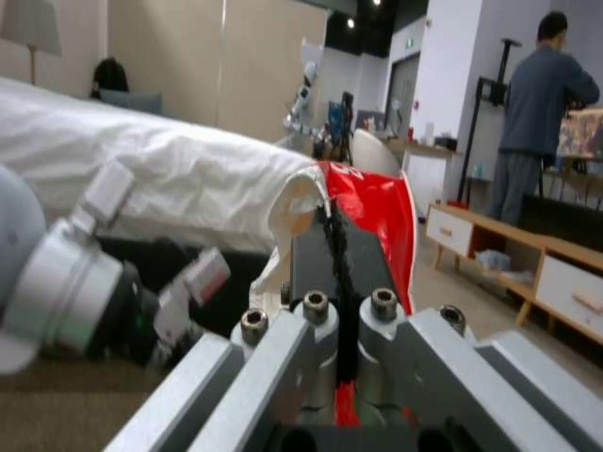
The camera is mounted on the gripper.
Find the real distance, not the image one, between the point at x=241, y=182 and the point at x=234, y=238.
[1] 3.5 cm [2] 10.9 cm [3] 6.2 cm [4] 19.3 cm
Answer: [2]
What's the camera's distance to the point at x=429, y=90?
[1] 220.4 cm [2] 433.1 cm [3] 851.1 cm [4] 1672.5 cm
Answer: [2]
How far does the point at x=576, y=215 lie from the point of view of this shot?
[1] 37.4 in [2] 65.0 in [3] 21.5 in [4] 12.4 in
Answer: [2]
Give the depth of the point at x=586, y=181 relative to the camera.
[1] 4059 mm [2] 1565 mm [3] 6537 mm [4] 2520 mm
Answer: [4]
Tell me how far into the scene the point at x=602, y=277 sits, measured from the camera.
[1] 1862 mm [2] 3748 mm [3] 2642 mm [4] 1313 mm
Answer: [4]
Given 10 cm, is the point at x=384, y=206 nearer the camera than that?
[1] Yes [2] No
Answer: [2]
